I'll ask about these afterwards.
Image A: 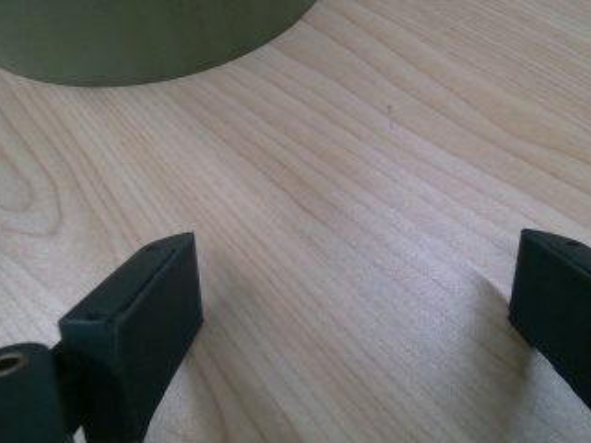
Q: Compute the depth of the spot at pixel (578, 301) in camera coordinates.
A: approximately 64 mm
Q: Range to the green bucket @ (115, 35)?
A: approximately 127 mm
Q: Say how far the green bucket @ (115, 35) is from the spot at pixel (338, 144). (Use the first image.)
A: approximately 77 mm
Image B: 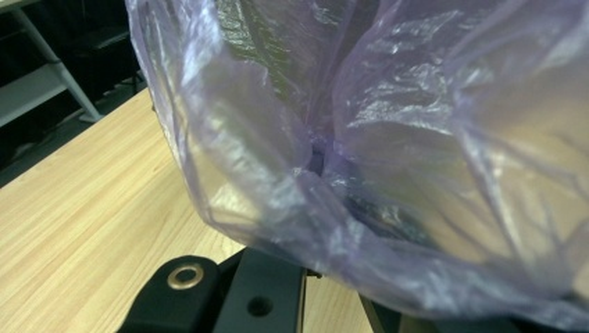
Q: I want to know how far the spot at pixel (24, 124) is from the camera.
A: approximately 1727 mm
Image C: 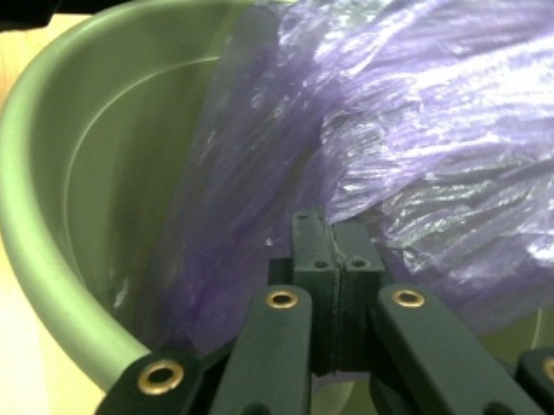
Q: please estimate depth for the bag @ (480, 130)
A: approximately 100 mm
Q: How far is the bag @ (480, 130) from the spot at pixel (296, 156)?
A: approximately 52 mm
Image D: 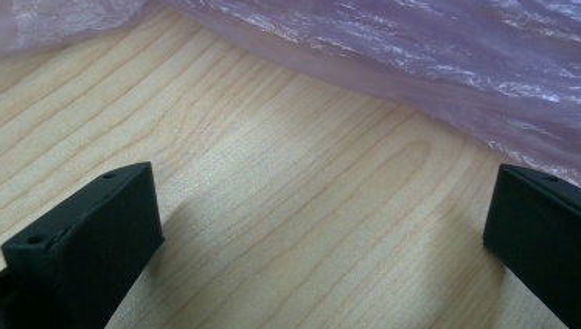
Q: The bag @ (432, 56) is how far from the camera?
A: approximately 124 mm
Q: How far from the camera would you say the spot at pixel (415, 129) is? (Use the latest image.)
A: approximately 110 mm
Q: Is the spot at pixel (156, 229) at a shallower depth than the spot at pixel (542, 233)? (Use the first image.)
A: nope
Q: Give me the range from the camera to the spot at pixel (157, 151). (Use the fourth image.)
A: approximately 107 mm
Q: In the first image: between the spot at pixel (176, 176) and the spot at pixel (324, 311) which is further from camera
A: the spot at pixel (176, 176)
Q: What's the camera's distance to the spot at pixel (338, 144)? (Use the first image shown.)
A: approximately 127 mm
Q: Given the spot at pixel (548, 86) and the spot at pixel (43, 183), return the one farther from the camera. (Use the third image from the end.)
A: the spot at pixel (43, 183)
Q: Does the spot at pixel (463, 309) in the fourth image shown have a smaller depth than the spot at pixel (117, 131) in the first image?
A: yep
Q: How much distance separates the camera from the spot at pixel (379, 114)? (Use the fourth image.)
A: approximately 113 mm
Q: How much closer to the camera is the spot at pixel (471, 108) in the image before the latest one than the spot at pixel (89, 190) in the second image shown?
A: 218 mm
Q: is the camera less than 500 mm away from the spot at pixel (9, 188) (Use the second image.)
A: yep
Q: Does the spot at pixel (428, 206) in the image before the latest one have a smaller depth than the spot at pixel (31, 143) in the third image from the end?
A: yep
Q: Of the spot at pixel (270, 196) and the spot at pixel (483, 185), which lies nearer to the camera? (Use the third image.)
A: the spot at pixel (483, 185)
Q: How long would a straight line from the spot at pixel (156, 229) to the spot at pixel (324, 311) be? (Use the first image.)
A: approximately 53 mm
